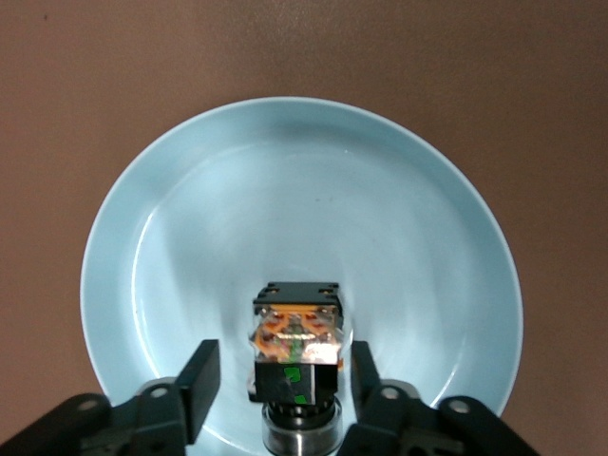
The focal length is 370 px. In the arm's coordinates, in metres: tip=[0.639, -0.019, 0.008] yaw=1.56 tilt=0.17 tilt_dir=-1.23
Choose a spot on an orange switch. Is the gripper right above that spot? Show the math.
Orange switch: at (297, 335)
Spot straight below the gripper: (283, 371)
Error right in the image ≈ 0.011 m
Error up in the image ≈ 0.026 m
Image right, in the arm's axes = (cos(yaw), sin(yaw)) = (cos(1.56), sin(1.56)) = (0.011, 1.000)
Image up, in the arm's axes = (-sin(yaw), cos(yaw)) = (-1.000, 0.011)
Move = error right · image right + error up · image up = 0.011 · (0.011, 1.000) + 0.026 · (-1.000, 0.011) = (-0.026, 0.011) m
Goal = tip + move = (0.639, -0.019) + (-0.026, 0.011) = (0.613, -0.008) m
Distance to move = √((-0.026)² + 0.011²) = 0.028 m
Lined up (within 0.02 m)? 0.028 ≥ 0.02, so no
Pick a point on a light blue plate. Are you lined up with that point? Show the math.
Light blue plate: at (285, 181)
Spot straight below the gripper: (283, 371)
Error right in the image ≈ 0.001 m
Error up in the image ≈ 0.084 m
Image right, in the arm's axes = (cos(yaw), sin(yaw)) = (cos(1.56), sin(1.56)) = (0.011, 1.000)
Image up, in the arm's axes = (-sin(yaw), cos(yaw)) = (-1.000, 0.011)
Move = error right · image right + error up · image up = 0.001 · (0.011, 1.000) + 0.084 · (-1.000, 0.011) = (-0.084, 0.002) m
Goal = tip + move = (0.639, -0.019) + (-0.084, 0.002) = (0.555, -0.017) m
Distance to move = √((-0.084)² + 0.002²) = 0.084 m
Lined up (within 0.02 m)? 0.084 ≥ 0.02, so no
